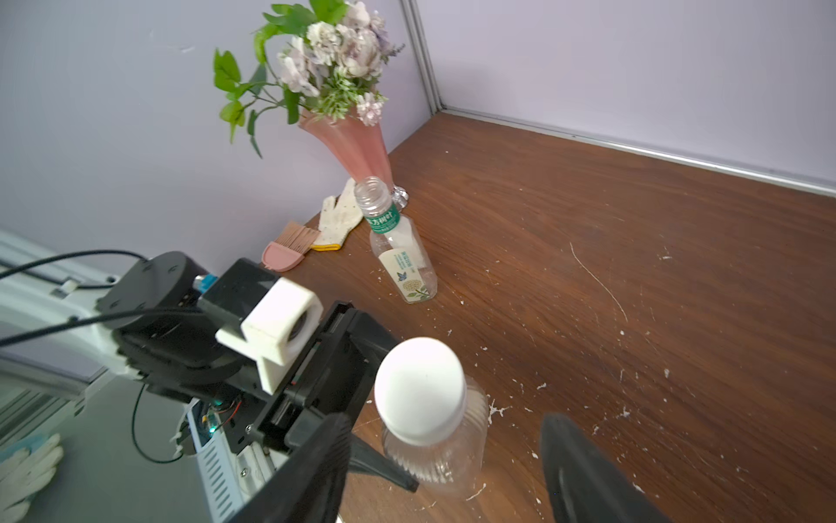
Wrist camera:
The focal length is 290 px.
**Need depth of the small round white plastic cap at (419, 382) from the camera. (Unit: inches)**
4.8

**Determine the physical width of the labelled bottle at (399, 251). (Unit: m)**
0.066

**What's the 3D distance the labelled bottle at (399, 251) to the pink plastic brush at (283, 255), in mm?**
368

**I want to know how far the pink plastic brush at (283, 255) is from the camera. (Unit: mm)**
630

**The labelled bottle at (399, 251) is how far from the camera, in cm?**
38.9

